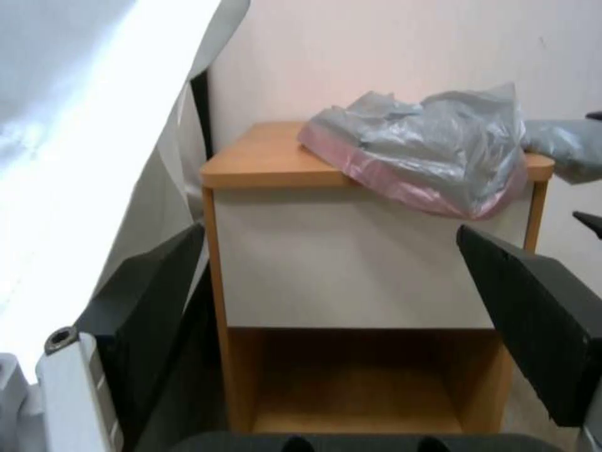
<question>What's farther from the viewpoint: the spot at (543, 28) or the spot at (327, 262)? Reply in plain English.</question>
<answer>the spot at (543, 28)</answer>
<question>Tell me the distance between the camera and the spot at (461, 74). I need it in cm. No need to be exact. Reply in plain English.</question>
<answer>Approximately 59 centimetres.</answer>
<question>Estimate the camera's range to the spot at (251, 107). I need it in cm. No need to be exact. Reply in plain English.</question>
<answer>Looks like 63 centimetres.</answer>
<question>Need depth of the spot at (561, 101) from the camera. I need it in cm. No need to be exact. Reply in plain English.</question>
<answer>59 centimetres, roughly.</answer>
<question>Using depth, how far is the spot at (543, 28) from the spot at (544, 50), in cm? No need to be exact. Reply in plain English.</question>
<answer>About 3 centimetres, straight-line.</answer>
